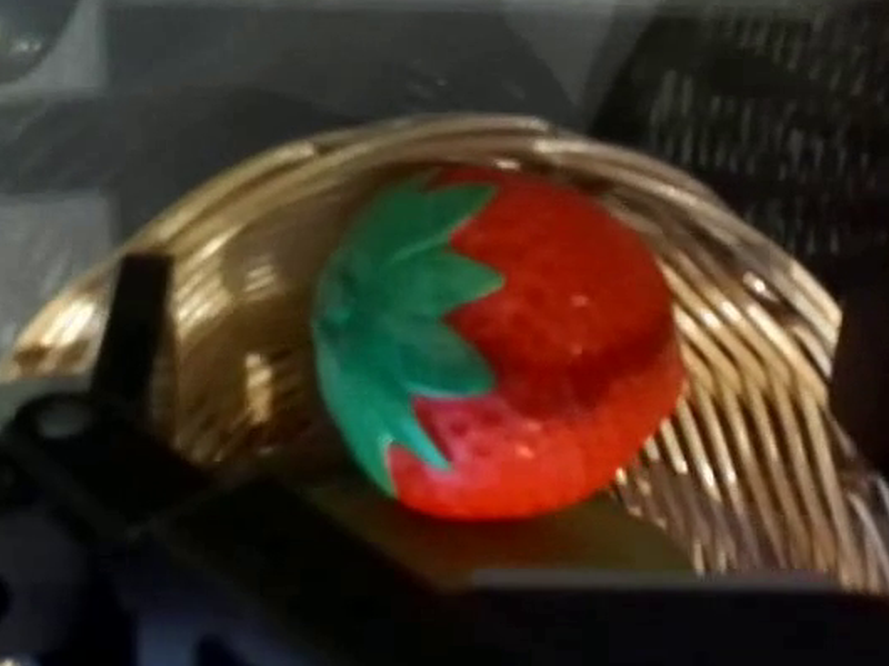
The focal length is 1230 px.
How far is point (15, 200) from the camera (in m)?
0.20
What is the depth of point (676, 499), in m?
0.20
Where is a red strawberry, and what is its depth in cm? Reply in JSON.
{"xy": [556, 341], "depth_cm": 14.2}
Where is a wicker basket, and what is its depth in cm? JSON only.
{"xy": [765, 373], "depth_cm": 18.2}
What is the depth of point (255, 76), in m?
0.21
